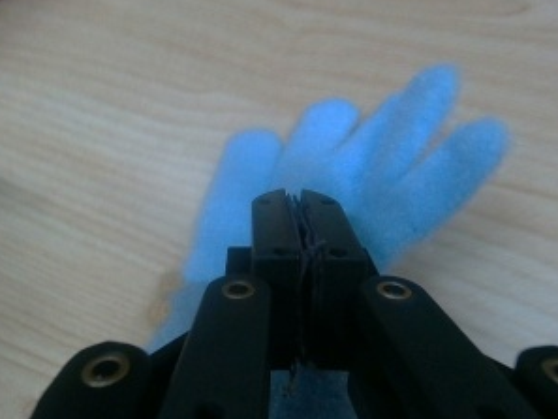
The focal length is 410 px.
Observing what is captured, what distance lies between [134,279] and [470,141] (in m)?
0.119

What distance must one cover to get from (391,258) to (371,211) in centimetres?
1.4

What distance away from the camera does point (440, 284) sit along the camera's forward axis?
12.6cm

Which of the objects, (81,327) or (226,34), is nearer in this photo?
(81,327)

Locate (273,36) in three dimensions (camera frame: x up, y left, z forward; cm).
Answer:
(7.9, 0.3, 18.6)

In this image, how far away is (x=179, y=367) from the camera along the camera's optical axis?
5.5cm

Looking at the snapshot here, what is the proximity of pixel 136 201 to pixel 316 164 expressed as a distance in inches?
2.65

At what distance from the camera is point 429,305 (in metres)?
0.070

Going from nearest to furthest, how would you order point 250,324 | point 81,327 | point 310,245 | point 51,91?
point 250,324
point 310,245
point 81,327
point 51,91

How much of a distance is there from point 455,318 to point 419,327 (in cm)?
6.5

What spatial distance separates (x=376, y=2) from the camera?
19.3 cm

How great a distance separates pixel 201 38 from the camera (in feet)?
0.619

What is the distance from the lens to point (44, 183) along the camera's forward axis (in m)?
0.154

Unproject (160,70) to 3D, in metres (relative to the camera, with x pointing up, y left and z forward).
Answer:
(0.063, 0.053, 0.180)

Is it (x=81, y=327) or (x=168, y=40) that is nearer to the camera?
(x=81, y=327)

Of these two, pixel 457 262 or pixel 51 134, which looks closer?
pixel 457 262

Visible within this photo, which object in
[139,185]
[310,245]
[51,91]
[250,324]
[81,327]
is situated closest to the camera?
[250,324]

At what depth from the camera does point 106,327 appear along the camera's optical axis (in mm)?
125

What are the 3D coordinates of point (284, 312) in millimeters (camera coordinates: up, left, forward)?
(-20, -1, 80)

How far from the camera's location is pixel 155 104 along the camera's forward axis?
0.170 metres

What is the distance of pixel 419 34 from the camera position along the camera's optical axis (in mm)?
180

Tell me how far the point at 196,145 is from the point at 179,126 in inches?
0.51

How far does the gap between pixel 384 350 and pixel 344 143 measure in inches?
3.32
